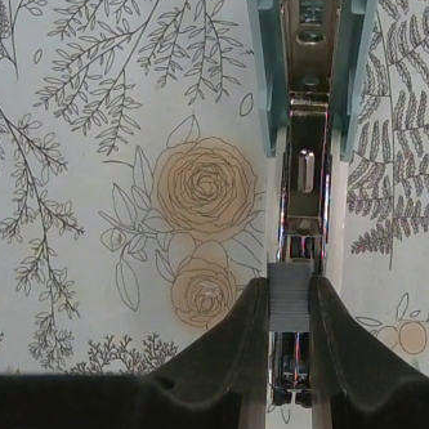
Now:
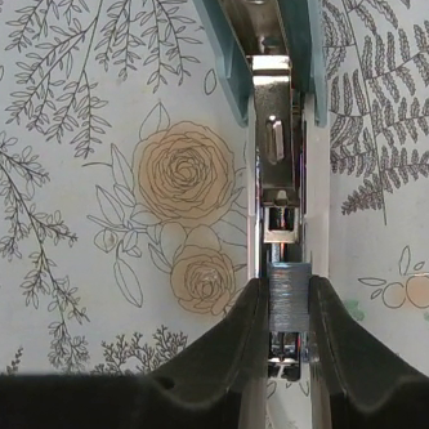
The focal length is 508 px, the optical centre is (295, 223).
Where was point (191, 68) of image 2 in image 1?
[230, 89]
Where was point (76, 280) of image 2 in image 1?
[74, 273]
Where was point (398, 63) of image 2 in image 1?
[427, 121]
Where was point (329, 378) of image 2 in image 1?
on the gripper
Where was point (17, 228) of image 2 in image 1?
[23, 212]
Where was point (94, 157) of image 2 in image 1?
[117, 156]
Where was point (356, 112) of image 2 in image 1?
[380, 159]
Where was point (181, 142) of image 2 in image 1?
[207, 156]
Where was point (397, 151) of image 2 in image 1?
[412, 202]
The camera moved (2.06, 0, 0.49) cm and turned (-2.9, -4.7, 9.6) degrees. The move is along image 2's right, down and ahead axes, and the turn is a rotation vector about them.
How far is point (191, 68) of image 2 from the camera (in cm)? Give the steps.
Same point in image 1: (230, 89)
Lens distortion: small
Without the rotation = (230, 89) rotated by (2.9, 4.7, -9.6) degrees = (248, 72)
Shift in x = 248 - 191 = 57 px
Pixels from centre = 248 - 295 = -47 px
Depth = (focal length * move right - pixels from centre * move ahead) / shift = (508 * 2.06 - (-47) * 0.49) / 57 = (1046.48 - (-23.03)) / 57 = 1069.51 / 57 = 18.8 cm
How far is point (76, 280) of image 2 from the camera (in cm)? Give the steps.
Same point in image 1: (74, 273)
Lens distortion: small
Without the rotation = (74, 273) rotated by (2.9, 4.7, -9.6) degrees = (132, 278)
Shift in x = 132 - 76 = 56 px
Pixels from centre = 132 - 295 = -163 px
Depth = (focal length * move right - pixels from centre * move ahead) / shift = (508 * 2.06 - (-163) * 0.49) / 56 = (1046.48 - (-79.87)) / 56 = 1126.35 / 56 = 20.1 cm
